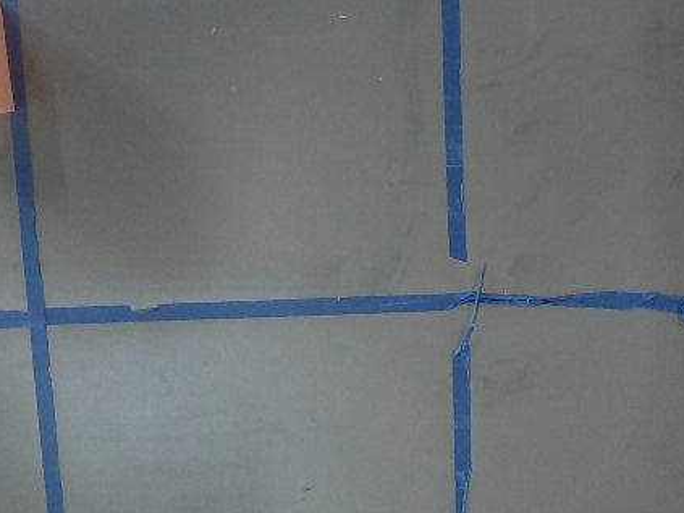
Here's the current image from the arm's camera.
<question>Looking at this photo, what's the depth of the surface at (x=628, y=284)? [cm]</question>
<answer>Somewhere near 41.7cm.</answer>
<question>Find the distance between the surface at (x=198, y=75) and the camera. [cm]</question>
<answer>About 43.3cm.</answer>
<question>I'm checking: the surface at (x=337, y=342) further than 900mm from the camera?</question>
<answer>No</answer>
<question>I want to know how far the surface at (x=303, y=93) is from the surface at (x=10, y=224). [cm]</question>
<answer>Around 18.3cm, point to point.</answer>
